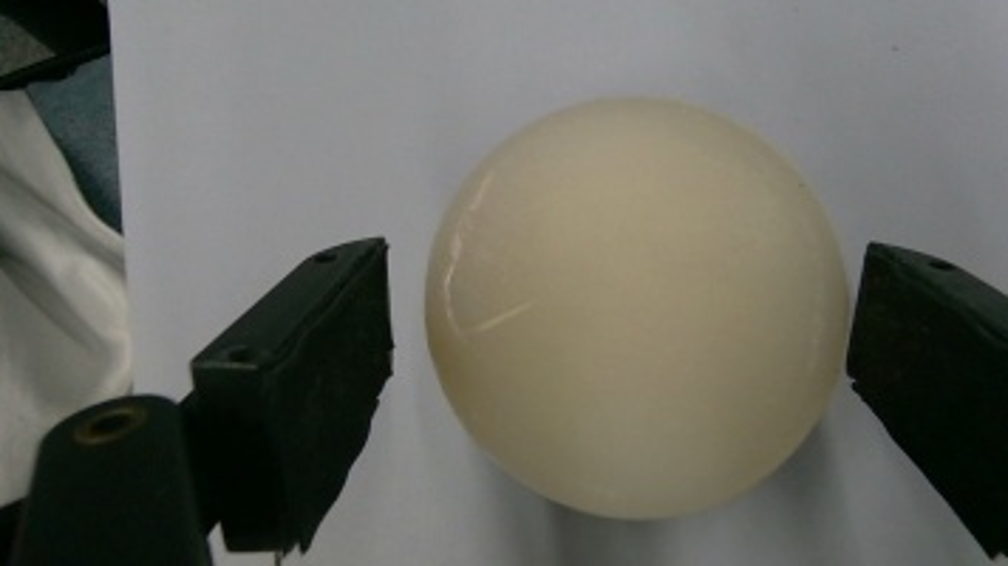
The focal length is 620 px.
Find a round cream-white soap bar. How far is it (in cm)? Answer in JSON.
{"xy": [638, 290], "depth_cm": 8.6}
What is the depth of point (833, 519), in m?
0.112
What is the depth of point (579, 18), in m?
0.134
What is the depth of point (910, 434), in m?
0.078
